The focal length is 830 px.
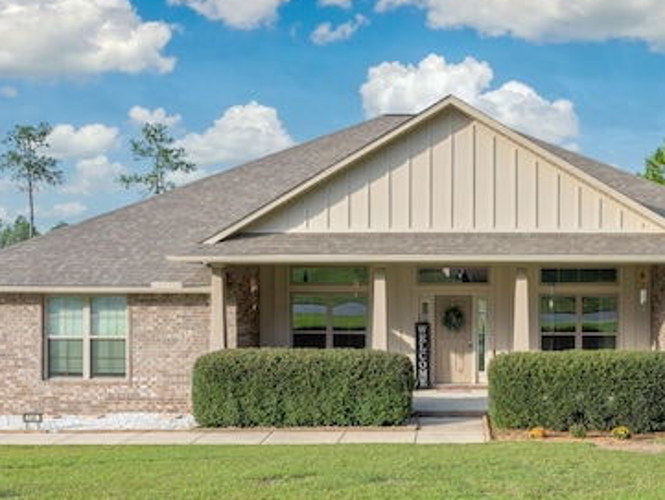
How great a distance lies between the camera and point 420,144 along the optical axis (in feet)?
48.6

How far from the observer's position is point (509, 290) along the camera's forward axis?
55.9 ft

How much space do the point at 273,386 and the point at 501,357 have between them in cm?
368

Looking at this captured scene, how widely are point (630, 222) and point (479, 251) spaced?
9.56ft

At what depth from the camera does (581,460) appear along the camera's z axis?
984 centimetres

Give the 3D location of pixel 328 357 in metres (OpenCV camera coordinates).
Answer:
(-0.05, 1.73, 13.49)

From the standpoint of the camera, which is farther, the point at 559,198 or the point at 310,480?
the point at 559,198

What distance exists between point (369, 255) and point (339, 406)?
8.31ft

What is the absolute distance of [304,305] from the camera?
1763 cm

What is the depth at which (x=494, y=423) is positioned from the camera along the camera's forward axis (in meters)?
12.8

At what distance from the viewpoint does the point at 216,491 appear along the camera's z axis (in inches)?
324

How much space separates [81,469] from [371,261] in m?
5.88

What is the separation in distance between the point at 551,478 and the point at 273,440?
4.84 meters

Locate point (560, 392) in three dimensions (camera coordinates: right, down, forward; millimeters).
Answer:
(3497, 2175, 12446)

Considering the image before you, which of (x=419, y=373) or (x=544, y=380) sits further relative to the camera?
(x=419, y=373)

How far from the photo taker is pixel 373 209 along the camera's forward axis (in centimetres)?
1498

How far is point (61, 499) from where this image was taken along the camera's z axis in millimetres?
8083

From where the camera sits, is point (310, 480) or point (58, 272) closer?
point (310, 480)

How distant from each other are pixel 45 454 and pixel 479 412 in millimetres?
7034

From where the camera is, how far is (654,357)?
12473 mm

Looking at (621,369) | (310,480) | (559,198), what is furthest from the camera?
(559,198)

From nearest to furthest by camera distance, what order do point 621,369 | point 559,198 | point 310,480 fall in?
point 310,480 → point 621,369 → point 559,198

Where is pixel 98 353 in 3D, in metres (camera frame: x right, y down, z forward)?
(-4.30, 1.92, 15.95)
